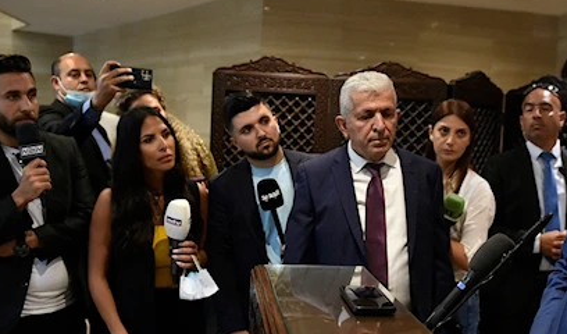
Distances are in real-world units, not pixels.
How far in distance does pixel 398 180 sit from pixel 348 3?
392 centimetres

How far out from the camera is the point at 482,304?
3029 millimetres

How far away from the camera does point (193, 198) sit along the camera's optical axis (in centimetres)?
242

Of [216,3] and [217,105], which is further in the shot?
[216,3]

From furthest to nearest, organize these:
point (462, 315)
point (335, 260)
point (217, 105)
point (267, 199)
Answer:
point (217, 105)
point (462, 315)
point (267, 199)
point (335, 260)

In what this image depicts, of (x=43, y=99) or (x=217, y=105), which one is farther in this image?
(x=43, y=99)

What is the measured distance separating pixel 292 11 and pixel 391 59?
1071 millimetres

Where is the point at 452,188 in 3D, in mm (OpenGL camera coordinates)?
(806, -103, -2721)

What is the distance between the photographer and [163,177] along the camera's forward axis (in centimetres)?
240

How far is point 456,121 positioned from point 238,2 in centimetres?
344

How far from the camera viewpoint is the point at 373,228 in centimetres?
189

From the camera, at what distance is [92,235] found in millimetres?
2228

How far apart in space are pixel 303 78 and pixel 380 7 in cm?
228

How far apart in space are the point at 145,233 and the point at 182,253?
0.18 m

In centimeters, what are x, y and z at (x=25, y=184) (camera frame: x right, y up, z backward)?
(-91, -6, -205)

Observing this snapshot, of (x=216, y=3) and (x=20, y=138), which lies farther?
(x=216, y=3)

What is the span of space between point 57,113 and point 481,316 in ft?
8.42

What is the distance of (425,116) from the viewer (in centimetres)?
385

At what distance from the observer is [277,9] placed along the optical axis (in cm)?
543

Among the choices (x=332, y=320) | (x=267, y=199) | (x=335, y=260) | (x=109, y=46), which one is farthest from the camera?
(x=109, y=46)

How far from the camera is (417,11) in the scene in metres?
5.65

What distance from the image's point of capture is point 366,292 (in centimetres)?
103

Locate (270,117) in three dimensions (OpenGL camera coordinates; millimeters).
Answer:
(-55, 207, -2434)
